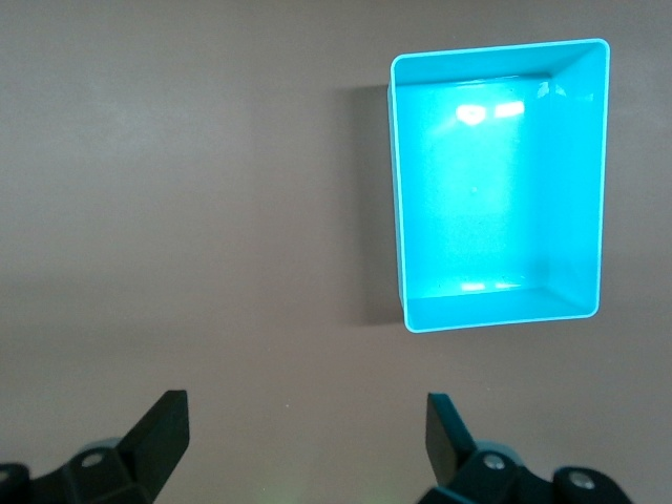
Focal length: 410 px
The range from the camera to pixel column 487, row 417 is 635 mm.
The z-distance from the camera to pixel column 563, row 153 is 530 mm.
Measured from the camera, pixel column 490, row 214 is 573 mm away.
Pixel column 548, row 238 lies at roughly 575 mm from the camera.
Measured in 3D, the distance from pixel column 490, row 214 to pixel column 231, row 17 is 435 mm.
